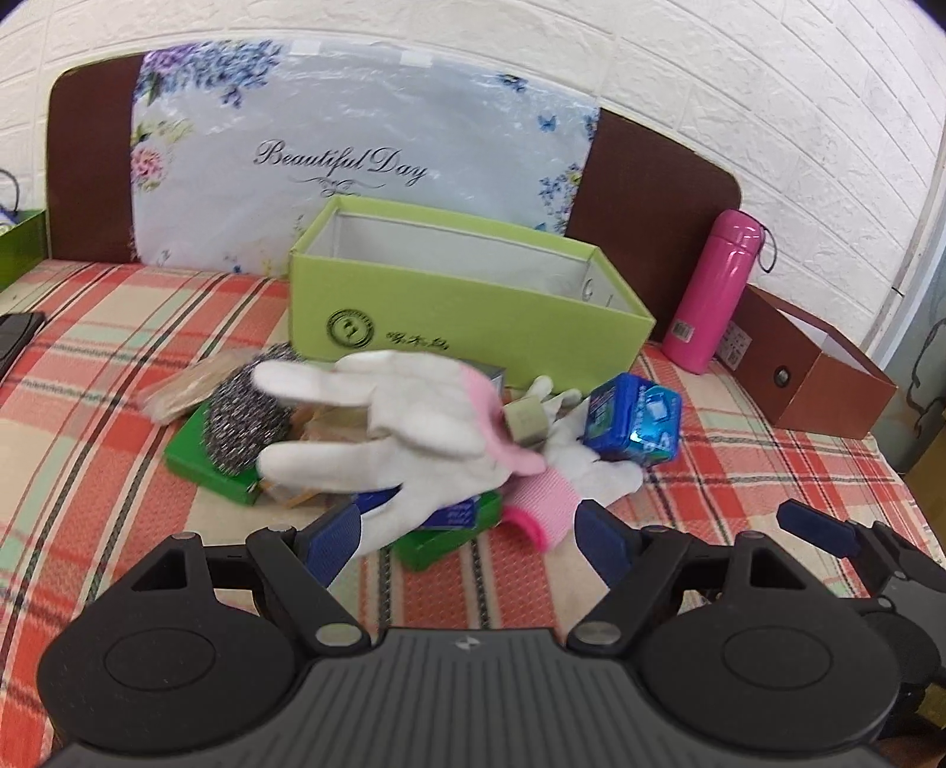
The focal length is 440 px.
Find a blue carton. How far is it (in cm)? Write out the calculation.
Pixel: (632, 422)
Edge pixels: (627, 459), (641, 377)
Size in the image = √((641 − 627)² + (459 − 377)²) = 83 px
Physical size ≈ 5.9 cm
Distance = focal length × physical size / size in the image = 440 × 5.9 / 83 = 31.3 cm
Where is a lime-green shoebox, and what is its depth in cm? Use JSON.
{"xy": [379, 273], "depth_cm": 28.7}
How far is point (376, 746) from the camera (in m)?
0.038
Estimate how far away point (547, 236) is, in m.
0.435
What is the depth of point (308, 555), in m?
0.098
